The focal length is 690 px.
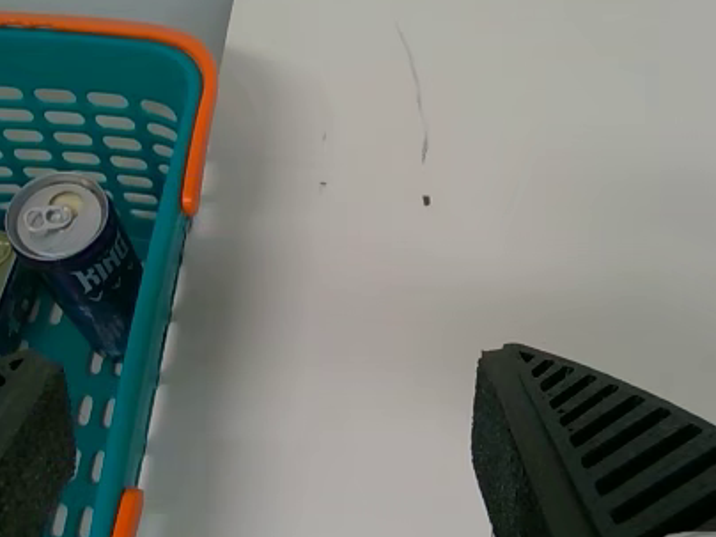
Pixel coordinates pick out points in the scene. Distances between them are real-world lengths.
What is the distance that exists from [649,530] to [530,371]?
3.5 cm

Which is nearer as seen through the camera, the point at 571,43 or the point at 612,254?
the point at 612,254

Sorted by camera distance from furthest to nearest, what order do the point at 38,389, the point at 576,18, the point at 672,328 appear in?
the point at 576,18 → the point at 672,328 → the point at 38,389

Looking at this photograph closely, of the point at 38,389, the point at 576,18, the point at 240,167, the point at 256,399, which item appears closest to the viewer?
the point at 38,389

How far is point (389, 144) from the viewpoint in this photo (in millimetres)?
406

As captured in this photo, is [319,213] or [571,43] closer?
[319,213]

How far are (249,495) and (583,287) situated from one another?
0.661ft

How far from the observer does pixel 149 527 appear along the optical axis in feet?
0.993

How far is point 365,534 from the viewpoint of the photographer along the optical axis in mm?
307

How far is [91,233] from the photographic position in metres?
0.356

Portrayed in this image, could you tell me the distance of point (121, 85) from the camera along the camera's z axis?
403 millimetres

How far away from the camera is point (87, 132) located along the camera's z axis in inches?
17.39

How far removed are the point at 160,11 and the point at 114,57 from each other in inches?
7.63

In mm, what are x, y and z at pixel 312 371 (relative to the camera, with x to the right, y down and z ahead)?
(-23, 51, 341)

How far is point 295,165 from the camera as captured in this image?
0.396 metres

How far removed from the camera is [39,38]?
385mm

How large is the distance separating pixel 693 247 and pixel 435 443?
0.182 meters

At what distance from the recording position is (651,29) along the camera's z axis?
456 mm

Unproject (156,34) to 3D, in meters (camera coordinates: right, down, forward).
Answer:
(-0.109, -0.126, 0.374)

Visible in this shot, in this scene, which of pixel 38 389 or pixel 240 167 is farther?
pixel 240 167

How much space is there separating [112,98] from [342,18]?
0.153 m

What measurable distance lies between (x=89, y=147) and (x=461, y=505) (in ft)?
1.071

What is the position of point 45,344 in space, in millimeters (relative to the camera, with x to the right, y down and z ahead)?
(-228, 55, 487)
